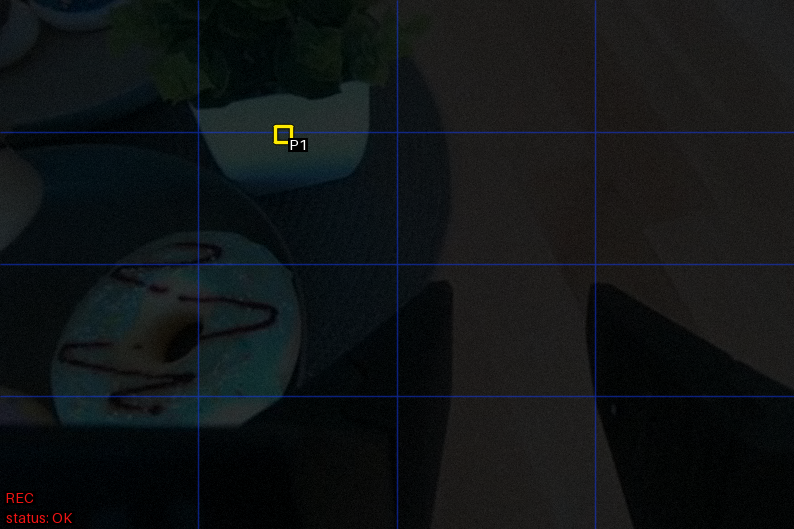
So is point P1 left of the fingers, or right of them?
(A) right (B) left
B
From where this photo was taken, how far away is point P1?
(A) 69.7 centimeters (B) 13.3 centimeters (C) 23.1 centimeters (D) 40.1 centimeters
C
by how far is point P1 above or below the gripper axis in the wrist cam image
Up by 0.7 centimeters
